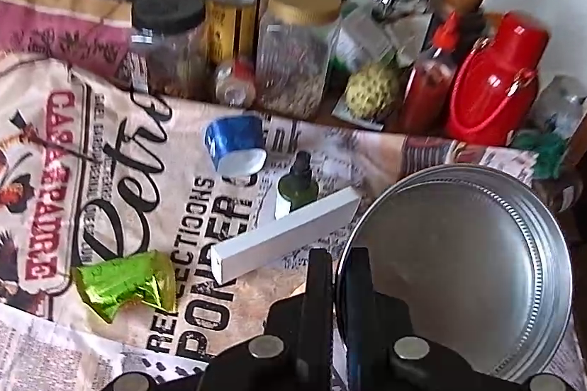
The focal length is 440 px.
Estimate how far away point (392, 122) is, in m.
0.613
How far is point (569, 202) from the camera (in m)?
0.853
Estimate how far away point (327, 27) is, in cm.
51.1
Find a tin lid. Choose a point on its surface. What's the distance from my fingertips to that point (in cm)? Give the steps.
Where the fingertips would meet: pixel (339, 266), depth: about 13.1 cm
Tin lid: pixel (298, 4), depth: about 49.9 cm
Forward = object depth - fingertip depth = 49.9 - 13.1 = 36.8 cm
Right of the fingertips: about -5.0 cm
Down from the fingertips: about -21.2 cm
Total distance = sqrt(forward^2 + right^2 + down^2) = sqrt(36.8^2 + (-5.0)^2 + (-21.2)^2) = 42.8 cm
